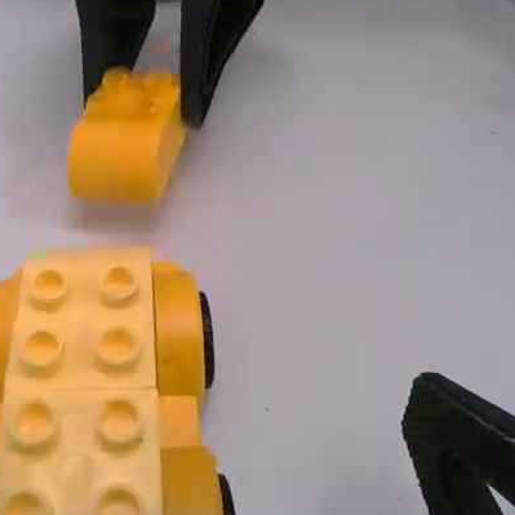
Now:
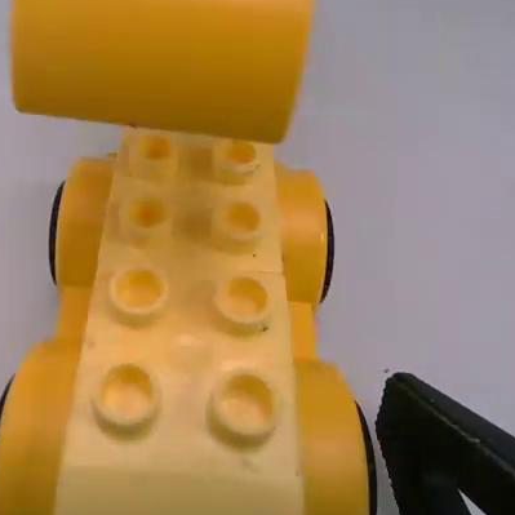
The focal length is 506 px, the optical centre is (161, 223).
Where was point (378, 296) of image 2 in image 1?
[262, 335]
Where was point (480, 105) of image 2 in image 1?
[350, 150]
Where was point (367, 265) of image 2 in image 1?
[252, 308]
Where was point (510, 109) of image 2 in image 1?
[374, 151]
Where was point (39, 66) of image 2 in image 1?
moved
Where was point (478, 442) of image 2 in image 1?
on the gripper
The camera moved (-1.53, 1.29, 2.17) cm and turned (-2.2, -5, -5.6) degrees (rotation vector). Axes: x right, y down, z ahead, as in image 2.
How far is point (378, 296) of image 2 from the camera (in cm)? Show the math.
Match in image 1: (262, 335)
Lens distortion: small
Without the rotation = (262, 335) rotated by (2.2, 5, 5.6) degrees = (297, 328)
Shift in x = 297 - 378 = -81 px
Pixels from centre = 297 - 161 = 136 px
Depth = (focal length · move right - pixels from centre · move ahead) / shift = (506 · (-1.53) - 136 · 2.17) / (-81) = (-774.18 - 295.12) / (-81) = -1069.3 / (-81) = 13.2 cm
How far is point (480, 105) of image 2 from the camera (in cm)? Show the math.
Match in image 1: (350, 150)
Lens distortion: too large to triangulate
Depth by eye ≈ 18.1 cm
